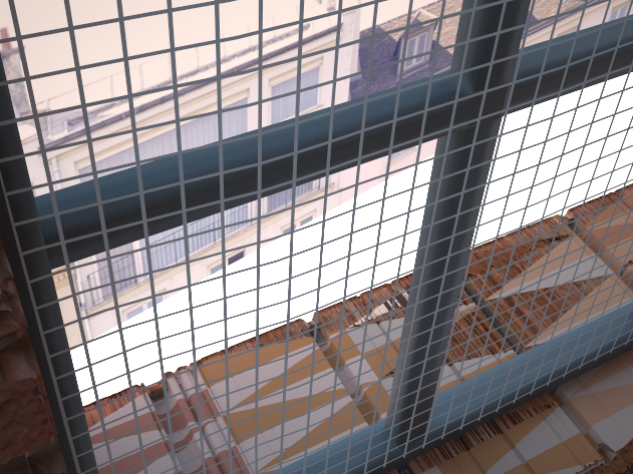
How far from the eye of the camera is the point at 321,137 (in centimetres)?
48

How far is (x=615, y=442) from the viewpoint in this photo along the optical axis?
0.85 m

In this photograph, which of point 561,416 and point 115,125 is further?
point 115,125

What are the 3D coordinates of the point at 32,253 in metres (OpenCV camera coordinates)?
(-0.13, 0.01, 0.42)

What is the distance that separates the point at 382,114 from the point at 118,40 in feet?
14.6

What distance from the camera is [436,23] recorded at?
21.2 ft

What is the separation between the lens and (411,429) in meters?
0.73

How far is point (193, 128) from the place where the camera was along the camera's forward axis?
5.49 m

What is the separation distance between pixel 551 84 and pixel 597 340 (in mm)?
427

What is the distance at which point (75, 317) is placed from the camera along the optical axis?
19.4 feet

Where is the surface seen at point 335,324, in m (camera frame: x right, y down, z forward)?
(0.02, 0.09, 0.92)

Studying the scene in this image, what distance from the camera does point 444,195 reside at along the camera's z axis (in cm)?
58

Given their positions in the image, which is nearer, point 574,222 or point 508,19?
point 508,19

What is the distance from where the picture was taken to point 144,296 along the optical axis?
20.5ft

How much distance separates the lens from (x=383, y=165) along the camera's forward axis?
7.21 metres

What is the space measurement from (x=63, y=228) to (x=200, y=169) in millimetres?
75

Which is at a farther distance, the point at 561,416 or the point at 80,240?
the point at 561,416

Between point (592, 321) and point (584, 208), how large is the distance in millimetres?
190

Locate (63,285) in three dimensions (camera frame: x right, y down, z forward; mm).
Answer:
(-1596, 298, 5642)

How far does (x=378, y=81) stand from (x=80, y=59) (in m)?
2.51

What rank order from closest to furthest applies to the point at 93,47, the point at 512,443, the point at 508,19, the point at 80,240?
the point at 80,240, the point at 508,19, the point at 512,443, the point at 93,47

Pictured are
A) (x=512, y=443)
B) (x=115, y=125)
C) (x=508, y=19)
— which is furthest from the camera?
(x=115, y=125)

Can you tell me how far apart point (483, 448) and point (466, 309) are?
160 mm
